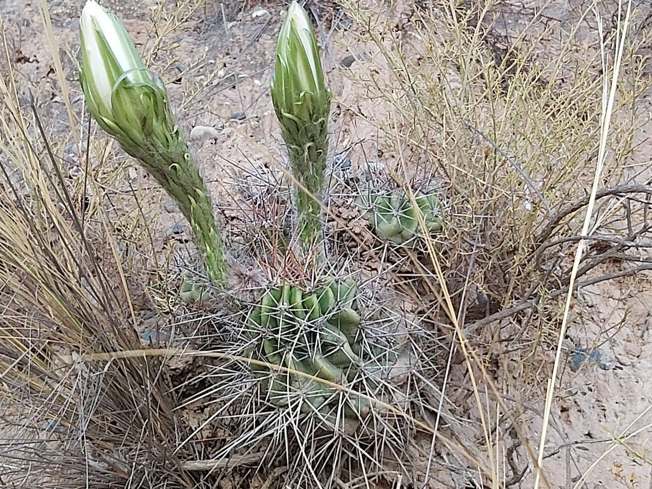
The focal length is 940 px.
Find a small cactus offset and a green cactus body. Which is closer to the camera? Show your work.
Small cactus offset: at (403, 215), depth ≈ 65.5 cm
Green cactus body: at (311, 351), depth ≈ 54.4 cm
Compare the depths: 54.4 < 65.5
Closer: green cactus body
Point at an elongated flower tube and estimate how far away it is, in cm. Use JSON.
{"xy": [145, 126], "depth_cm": 47.9}
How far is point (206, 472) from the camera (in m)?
0.573
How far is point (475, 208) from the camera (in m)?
0.624
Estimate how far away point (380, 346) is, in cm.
58.1
